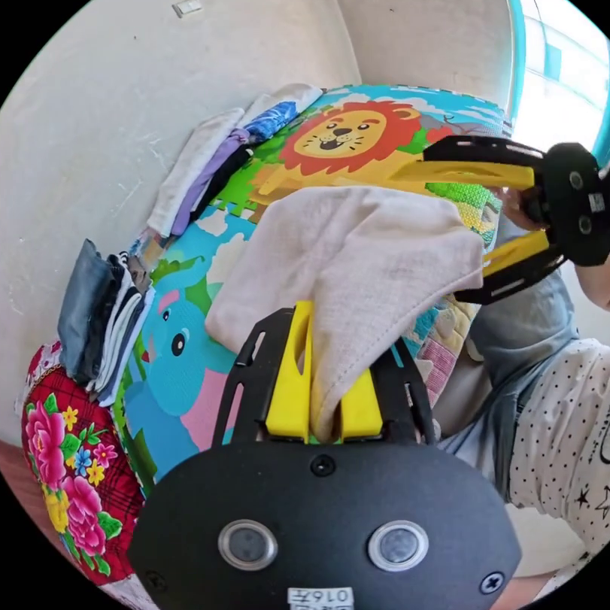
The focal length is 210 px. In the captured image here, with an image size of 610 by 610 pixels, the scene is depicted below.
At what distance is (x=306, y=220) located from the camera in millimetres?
316

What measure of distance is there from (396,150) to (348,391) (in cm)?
51.9

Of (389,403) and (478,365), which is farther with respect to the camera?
(478,365)

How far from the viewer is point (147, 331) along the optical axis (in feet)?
1.656

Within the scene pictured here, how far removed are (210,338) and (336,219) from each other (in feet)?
1.049

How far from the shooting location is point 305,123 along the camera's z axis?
575 millimetres

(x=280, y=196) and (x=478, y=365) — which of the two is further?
(x=478, y=365)

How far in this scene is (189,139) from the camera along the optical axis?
0.671 metres

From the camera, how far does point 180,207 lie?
550 mm

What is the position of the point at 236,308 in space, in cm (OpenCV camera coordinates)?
(-10.9, 0.6, 33.0)

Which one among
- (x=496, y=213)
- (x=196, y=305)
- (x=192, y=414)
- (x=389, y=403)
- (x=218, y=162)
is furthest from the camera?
(x=218, y=162)

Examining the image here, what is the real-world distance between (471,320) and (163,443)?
0.674 meters

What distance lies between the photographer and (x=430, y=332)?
262mm

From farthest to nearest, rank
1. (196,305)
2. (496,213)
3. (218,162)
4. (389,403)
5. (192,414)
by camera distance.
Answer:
1. (218,162)
2. (196,305)
3. (192,414)
4. (496,213)
5. (389,403)

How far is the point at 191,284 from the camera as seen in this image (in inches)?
19.04

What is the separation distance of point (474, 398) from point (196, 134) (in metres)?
1.524

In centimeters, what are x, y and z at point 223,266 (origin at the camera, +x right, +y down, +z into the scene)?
(-18.6, -8.5, 45.5)

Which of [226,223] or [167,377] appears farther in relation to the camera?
[226,223]

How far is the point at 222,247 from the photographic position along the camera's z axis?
482 mm

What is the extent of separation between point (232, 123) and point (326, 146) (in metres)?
0.359

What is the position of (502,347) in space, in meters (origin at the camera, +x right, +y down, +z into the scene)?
(0.495, 0.114, 0.381)

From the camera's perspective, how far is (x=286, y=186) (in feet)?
1.525

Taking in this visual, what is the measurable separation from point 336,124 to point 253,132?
30.5 cm
